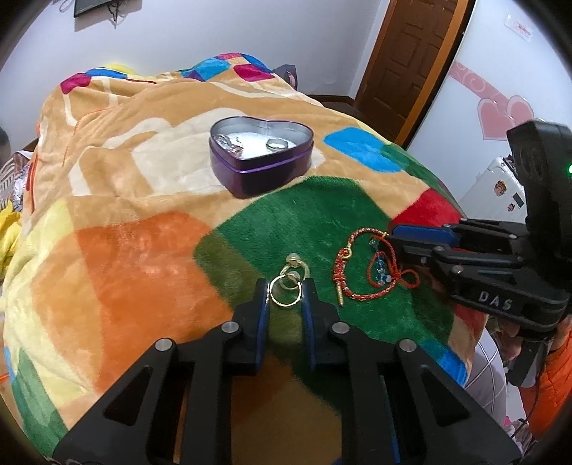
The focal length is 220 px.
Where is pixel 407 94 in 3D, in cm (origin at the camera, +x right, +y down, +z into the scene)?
(99.6, -111.7, 135.0)

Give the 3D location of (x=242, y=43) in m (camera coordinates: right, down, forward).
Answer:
(-0.288, -1.216, 1.022)

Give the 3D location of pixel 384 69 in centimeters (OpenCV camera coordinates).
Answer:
(86.6, -141.4, 140.9)

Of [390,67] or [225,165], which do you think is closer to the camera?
[225,165]

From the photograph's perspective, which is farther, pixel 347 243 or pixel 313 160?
pixel 313 160

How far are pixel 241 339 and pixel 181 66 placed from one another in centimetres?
150.3

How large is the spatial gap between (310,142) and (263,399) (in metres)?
0.193

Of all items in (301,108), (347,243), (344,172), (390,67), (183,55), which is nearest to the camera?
(347,243)

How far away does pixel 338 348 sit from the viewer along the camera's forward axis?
7.2cm

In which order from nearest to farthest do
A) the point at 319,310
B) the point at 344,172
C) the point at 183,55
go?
the point at 319,310 → the point at 344,172 → the point at 183,55

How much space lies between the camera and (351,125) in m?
0.292

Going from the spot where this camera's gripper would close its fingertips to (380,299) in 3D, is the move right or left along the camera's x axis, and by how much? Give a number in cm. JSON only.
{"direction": "right", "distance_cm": 6.2}

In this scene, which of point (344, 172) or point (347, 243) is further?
point (344, 172)

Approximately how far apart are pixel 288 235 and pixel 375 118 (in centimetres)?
208.0

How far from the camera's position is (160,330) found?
0.079 metres

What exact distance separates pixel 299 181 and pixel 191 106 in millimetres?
190

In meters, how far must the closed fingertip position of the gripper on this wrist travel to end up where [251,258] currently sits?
0.029

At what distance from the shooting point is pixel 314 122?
0.894 ft

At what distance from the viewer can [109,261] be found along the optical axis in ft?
0.313

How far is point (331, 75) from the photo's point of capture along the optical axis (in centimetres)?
159.3

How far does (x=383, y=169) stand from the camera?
22.7 centimetres

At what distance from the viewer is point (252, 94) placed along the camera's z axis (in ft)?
0.967

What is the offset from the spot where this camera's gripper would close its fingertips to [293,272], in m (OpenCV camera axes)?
(0.005, -0.009, 0.004)

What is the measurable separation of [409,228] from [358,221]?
0.044m

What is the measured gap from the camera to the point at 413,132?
97.3 cm

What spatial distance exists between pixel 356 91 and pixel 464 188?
1543 millimetres

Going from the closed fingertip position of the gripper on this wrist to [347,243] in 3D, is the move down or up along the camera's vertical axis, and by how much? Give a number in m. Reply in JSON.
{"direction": "up", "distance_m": 0.026}
